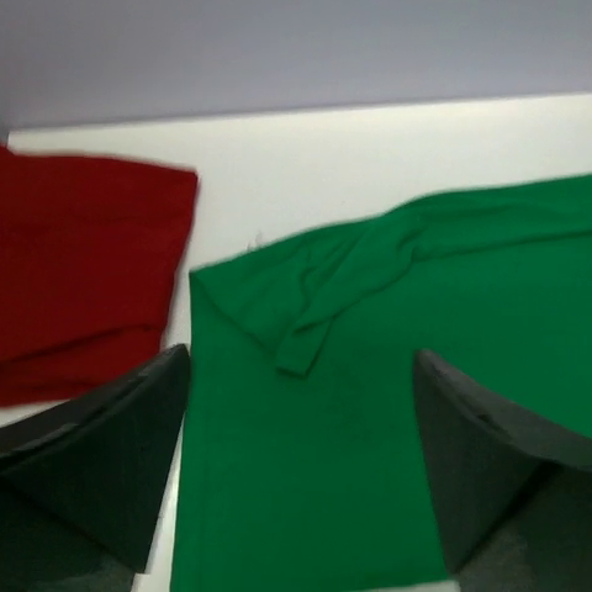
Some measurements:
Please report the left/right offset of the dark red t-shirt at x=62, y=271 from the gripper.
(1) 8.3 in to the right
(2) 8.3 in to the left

2

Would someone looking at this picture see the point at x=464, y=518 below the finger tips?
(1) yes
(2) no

1

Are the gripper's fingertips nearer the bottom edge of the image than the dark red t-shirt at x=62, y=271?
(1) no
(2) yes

2

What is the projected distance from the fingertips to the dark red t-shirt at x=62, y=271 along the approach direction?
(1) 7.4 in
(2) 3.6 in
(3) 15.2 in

1

